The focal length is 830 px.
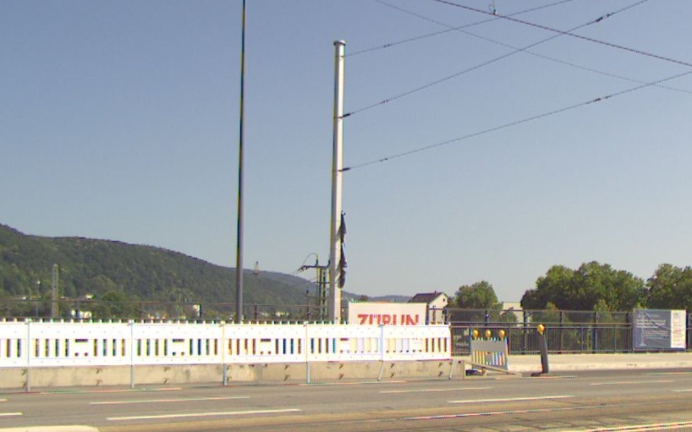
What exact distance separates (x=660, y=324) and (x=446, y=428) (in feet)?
106

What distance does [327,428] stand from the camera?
9.01 m

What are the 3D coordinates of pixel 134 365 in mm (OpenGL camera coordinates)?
(-4726, -3223, -18658)

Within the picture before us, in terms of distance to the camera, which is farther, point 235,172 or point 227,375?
point 235,172

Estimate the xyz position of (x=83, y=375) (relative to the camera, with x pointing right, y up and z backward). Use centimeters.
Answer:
(-569, -334, -1810)

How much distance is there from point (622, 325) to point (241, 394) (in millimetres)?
26280

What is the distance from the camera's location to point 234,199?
24.3 m

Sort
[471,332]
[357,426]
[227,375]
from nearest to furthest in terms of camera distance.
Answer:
[357,426] → [227,375] → [471,332]

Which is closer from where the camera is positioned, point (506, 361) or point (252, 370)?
point (252, 370)

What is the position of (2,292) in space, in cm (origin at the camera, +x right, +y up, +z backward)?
(-1025, -223, -2537)

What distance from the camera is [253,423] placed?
9.36 m

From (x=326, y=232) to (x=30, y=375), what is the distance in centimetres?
1034

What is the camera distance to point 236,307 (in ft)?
78.7

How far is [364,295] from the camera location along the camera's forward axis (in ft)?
101

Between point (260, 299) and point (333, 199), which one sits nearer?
point (333, 199)

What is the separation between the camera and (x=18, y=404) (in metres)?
13.3

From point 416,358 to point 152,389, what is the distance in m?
8.03

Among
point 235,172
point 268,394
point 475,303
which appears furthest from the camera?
point 475,303

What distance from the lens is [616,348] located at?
3398cm

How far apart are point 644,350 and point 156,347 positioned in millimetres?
22168

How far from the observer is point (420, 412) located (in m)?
10.3

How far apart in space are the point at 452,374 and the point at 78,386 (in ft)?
30.1

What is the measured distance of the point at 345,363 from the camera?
21.1 m
